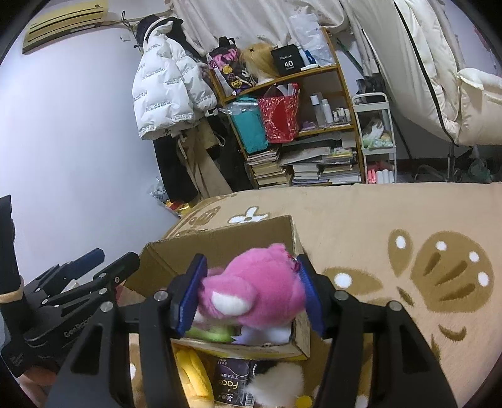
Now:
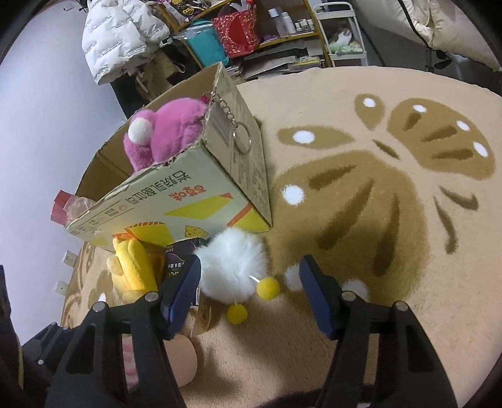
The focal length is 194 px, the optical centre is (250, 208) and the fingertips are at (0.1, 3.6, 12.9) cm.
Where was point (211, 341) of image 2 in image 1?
out of view
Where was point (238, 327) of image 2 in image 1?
out of view
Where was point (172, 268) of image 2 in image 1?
[225, 377]
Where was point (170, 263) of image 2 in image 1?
[222, 373]
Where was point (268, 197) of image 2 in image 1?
[309, 337]
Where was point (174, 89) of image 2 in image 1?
[245, 227]
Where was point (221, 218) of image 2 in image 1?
[276, 357]
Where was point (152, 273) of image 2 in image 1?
[210, 381]
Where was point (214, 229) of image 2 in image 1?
[266, 359]
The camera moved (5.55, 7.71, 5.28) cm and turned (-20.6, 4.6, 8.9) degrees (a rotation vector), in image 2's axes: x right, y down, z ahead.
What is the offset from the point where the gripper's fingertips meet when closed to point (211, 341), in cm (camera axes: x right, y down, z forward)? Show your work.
Match in image 1: out of view, so can't triangulate
Depth by eye ≈ 13.9 cm
Right of the camera ≈ -3.4 cm
Down from the camera ≈ 11.8 cm
From the fingertips = (right, down, depth) - fingertips = (-3.4, 11.8, 13.9) - (0.1, 3.6, 12.9) = (-3.5, 8.2, 1.0) cm
Would closing now pinch that exact spot? no
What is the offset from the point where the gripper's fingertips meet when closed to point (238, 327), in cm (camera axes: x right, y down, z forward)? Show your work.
Match in image 1: out of view, so can't triangulate
Depth by eye ≈ 13.8 cm
Right of the camera ≈ -0.9 cm
Down from the camera ≈ 9.8 cm
From the fingertips = (right, down, depth) - fingertips = (-0.9, 9.8, 13.8) - (0.1, 3.6, 12.9) = (-1.0, 6.2, 0.9) cm
Would closing now pinch that exact spot? no
